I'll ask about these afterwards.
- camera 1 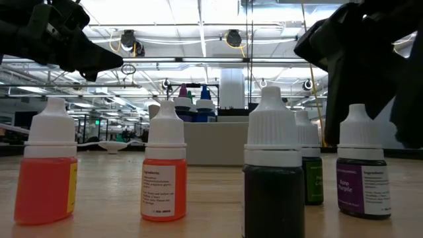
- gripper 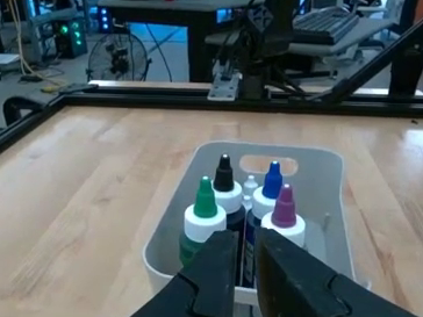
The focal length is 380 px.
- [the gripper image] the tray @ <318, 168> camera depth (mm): 378
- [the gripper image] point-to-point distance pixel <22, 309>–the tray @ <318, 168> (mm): 297
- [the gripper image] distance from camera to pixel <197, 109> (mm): 720
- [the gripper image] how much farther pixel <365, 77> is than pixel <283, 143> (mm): 98
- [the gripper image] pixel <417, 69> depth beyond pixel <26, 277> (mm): 407
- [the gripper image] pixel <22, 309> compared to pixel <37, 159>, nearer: pixel <22, 309>
